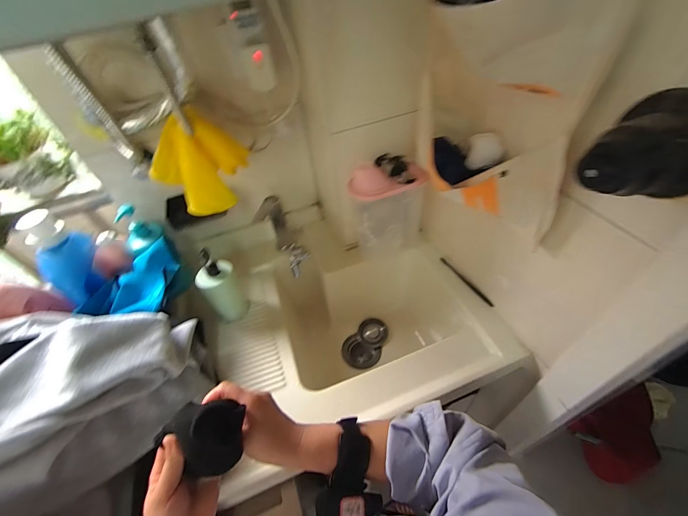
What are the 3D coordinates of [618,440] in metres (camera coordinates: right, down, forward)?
(0.958, 0.637, 1.075)

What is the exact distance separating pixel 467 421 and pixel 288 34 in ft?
2.21

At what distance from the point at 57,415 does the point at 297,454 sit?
12.88 inches

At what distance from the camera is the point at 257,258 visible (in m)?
0.87

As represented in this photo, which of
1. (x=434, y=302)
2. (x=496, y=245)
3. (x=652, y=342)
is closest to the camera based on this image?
(x=652, y=342)

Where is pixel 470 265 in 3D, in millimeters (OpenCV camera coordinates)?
(285, 16, 695)

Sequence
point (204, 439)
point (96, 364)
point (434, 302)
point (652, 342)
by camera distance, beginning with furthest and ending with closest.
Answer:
point (434, 302) → point (96, 364) → point (652, 342) → point (204, 439)

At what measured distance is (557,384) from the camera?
0.52 meters

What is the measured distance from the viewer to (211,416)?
1.012ft

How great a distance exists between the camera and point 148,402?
20.13 inches

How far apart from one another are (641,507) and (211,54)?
2.20 m

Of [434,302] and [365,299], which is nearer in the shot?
[434,302]

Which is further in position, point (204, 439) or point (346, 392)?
point (346, 392)

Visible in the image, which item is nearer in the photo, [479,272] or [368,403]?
[368,403]

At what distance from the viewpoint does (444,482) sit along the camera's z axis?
1.027 feet

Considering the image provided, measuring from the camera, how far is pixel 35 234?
597 millimetres

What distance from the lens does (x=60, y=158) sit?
74.1cm

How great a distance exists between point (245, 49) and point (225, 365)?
1.969 ft

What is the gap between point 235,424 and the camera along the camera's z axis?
32.5 centimetres

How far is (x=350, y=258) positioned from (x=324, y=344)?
0.812ft

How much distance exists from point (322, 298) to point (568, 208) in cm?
61.9

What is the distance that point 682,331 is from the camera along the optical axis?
0.32 metres

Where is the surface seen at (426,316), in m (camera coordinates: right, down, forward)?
(0.216, 0.152, 0.803)
